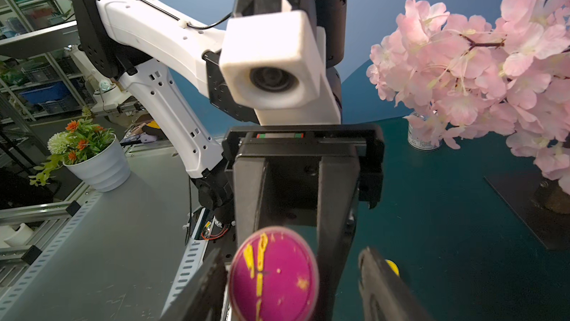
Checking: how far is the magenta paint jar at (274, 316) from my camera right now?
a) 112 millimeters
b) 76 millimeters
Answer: b)
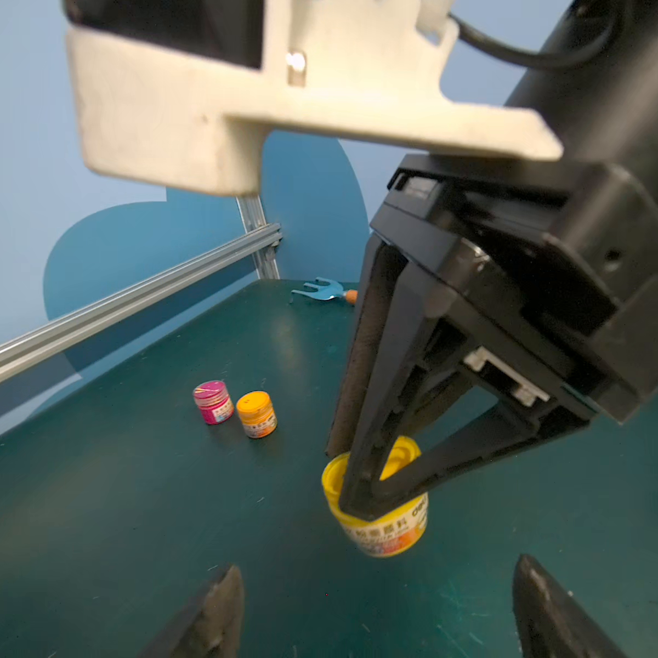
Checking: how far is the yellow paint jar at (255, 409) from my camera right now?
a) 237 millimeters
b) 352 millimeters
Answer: b)
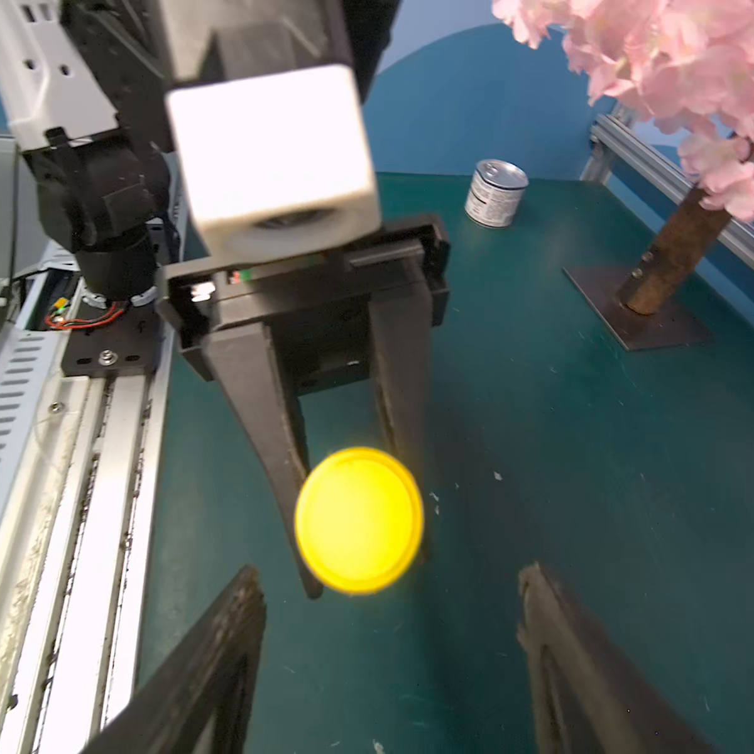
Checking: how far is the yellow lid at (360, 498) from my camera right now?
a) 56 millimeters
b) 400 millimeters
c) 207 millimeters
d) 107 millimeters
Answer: d)
